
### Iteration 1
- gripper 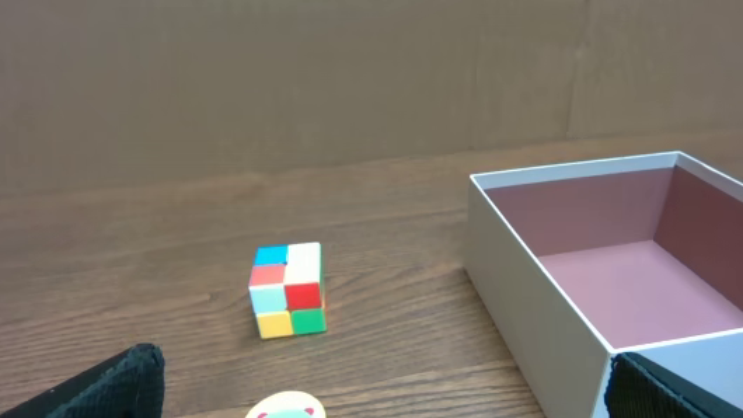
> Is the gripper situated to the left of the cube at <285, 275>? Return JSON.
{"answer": false}
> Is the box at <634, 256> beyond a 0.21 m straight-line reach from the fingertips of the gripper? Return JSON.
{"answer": true}

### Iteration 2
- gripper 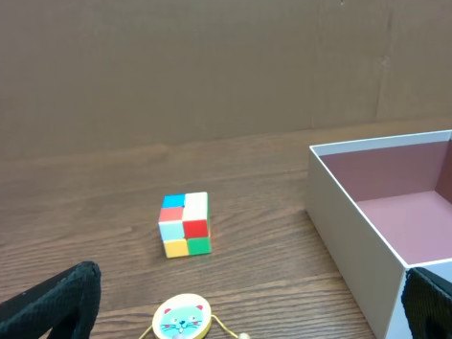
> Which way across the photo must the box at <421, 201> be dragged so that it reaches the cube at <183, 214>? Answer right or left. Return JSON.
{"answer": "left"}

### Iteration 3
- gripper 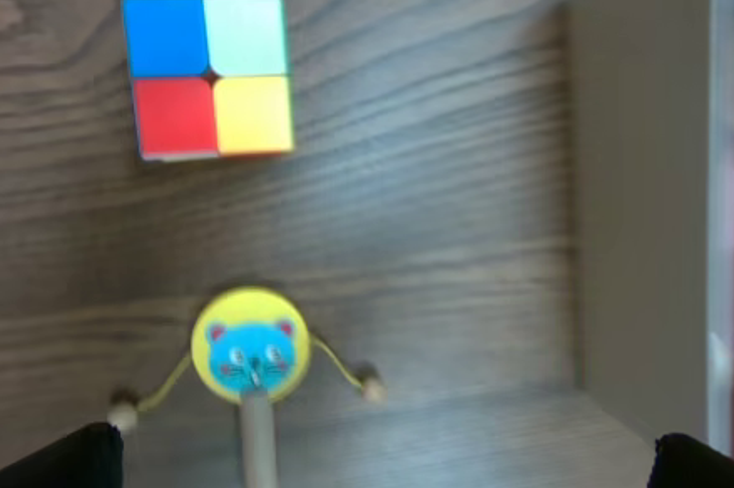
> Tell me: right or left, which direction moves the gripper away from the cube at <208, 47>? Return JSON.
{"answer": "right"}
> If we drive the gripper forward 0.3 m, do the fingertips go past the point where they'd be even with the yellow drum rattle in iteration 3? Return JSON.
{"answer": true}
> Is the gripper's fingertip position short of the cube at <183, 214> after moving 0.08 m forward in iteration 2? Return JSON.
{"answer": true}
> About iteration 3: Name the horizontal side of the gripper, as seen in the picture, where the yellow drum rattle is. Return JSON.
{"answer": "left"}
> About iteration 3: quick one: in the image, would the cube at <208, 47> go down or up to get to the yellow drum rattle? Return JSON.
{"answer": "down"}
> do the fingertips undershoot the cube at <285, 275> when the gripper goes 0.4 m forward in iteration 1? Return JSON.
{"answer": false}
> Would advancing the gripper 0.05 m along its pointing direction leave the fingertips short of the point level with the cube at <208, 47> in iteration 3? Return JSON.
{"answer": true}
